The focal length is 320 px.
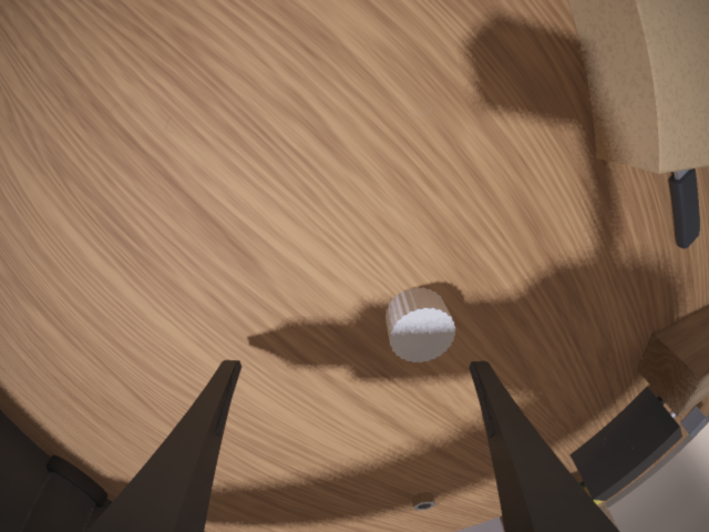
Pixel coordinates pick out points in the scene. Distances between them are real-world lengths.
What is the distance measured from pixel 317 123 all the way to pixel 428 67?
4.1 cm

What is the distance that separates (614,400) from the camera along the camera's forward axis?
162 mm

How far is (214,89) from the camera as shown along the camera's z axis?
0.088 meters

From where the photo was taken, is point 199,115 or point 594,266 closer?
point 199,115

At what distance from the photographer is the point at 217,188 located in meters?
0.102

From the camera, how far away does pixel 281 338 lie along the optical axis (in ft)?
0.419

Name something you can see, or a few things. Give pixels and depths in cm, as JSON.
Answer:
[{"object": "block", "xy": [679, 362], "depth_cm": 10.9}, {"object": "cap", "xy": [419, 325], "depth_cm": 10.8}, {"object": "nut", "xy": [423, 499], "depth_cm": 18.5}, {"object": "plug", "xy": [685, 206], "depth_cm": 9.4}]

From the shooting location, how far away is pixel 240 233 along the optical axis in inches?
4.29

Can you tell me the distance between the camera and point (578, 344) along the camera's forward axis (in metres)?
0.135

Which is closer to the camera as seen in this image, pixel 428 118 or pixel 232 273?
pixel 428 118

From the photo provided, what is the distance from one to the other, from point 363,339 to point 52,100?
179mm

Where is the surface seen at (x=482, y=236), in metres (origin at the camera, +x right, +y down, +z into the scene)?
(0.048, -0.011, 0.111)

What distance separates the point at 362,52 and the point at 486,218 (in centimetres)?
7.2

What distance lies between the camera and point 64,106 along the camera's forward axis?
83 mm

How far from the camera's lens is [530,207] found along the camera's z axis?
0.349 ft

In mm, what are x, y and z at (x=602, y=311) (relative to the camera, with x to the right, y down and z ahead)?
(128, 24, 128)

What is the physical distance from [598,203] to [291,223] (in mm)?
126
